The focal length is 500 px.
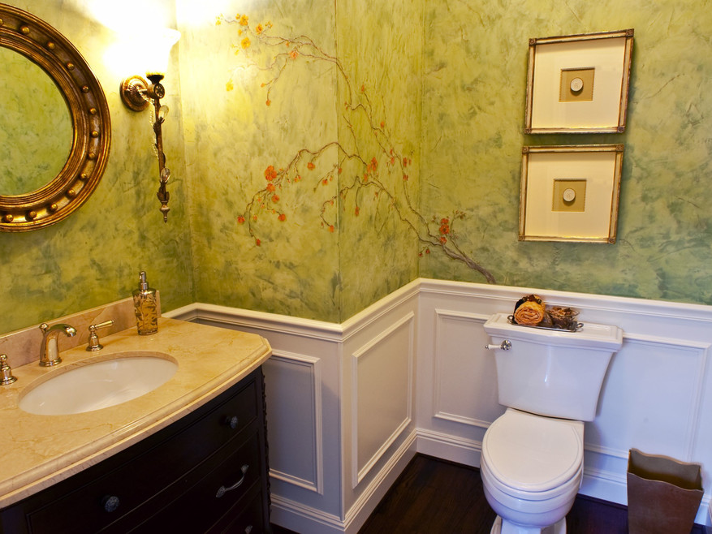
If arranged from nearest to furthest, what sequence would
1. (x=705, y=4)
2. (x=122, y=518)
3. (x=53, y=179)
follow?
1. (x=122, y=518)
2. (x=53, y=179)
3. (x=705, y=4)

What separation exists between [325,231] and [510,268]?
3.06 ft

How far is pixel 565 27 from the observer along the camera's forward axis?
76.2 inches

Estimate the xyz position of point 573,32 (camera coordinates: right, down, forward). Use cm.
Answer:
(84, -91, 193)

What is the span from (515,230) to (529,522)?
3.71ft

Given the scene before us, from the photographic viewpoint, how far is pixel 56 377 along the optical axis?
136 cm

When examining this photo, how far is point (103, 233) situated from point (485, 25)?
1.68m

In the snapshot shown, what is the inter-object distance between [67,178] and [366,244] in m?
1.00

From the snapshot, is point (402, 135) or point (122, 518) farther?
point (402, 135)

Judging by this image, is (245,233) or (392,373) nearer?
(245,233)

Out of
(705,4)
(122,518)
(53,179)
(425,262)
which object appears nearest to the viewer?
(122,518)

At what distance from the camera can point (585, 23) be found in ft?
6.24

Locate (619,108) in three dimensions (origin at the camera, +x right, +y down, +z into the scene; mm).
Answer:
(994, -598, 1883)

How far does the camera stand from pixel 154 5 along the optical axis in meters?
1.69

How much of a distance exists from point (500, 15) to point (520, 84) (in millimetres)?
288

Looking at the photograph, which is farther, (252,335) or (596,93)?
(596,93)

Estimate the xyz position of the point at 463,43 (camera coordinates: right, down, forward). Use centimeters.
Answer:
(46, -95, 211)

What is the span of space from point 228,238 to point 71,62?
0.75 metres

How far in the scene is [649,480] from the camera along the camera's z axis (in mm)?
1886

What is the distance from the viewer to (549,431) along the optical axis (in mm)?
1850

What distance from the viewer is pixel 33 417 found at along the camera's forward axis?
1094 mm

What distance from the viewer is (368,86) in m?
1.80

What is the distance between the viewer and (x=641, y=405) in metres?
2.03
